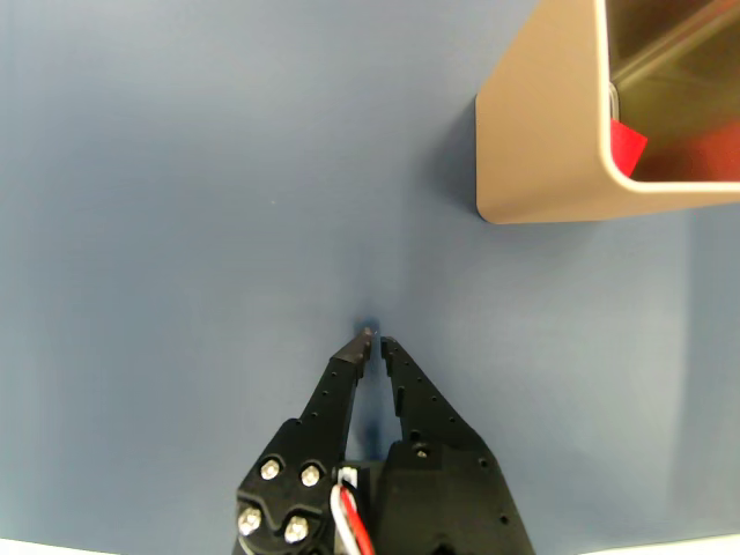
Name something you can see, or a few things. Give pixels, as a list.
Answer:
- cube [624, 145]
- tin [544, 149]

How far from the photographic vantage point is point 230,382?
0.157 meters

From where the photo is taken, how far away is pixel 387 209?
0.504 ft

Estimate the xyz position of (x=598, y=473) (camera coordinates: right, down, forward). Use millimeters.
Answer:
(130, 108, 155)

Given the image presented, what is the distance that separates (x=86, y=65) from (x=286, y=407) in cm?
21.9

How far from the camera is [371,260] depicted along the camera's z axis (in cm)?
15.4

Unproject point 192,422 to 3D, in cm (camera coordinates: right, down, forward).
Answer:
(-9.4, 8.1, 15.7)

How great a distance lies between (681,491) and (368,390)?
188 millimetres

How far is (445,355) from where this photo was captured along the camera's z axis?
6.09 inches

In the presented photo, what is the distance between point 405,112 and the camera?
0.500ft

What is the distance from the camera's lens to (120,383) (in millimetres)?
157

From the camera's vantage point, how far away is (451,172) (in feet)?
0.502

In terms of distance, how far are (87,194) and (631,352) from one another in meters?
0.310

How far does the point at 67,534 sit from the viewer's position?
0.161 metres

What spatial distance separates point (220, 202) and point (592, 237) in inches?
7.94
